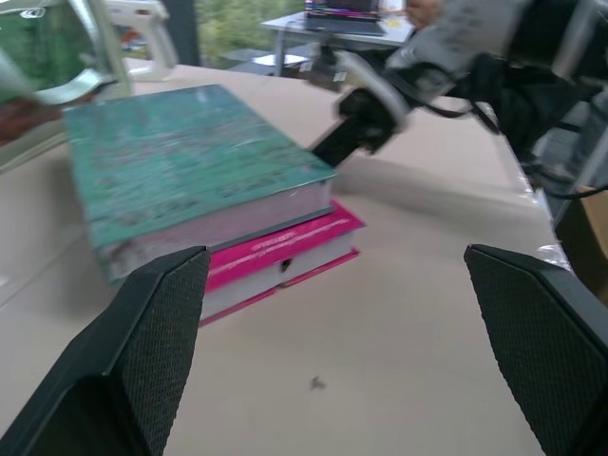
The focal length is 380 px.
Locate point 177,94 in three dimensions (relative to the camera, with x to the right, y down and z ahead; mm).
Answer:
(-146, -156, 424)

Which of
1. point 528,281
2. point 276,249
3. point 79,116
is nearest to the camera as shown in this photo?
point 528,281

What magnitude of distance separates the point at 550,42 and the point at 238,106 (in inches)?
10.88

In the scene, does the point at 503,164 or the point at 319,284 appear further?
the point at 503,164

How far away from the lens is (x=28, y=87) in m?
0.38

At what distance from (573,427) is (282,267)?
205 mm

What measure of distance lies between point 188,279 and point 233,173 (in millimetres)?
202

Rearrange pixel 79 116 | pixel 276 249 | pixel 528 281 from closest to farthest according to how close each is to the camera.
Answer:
pixel 528 281 < pixel 276 249 < pixel 79 116

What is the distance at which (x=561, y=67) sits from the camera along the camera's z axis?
259 millimetres

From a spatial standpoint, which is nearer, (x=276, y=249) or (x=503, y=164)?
(x=276, y=249)

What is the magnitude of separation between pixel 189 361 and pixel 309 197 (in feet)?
0.66

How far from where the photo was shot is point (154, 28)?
583 millimetres

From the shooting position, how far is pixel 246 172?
0.914 feet

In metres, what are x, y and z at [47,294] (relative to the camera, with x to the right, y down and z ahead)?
(-0.173, 0.043, 0.247)

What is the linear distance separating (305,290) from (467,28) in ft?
0.74

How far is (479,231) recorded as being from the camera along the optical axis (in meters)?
0.32

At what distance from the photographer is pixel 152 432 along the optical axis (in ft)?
0.21

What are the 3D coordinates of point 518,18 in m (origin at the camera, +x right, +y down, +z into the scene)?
(0.148, -0.148, 0.256)

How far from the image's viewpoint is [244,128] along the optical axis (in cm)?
34.7

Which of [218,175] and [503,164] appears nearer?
[218,175]

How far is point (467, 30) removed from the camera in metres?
0.27

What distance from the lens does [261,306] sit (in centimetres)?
24.7

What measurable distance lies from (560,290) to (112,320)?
0.08 meters
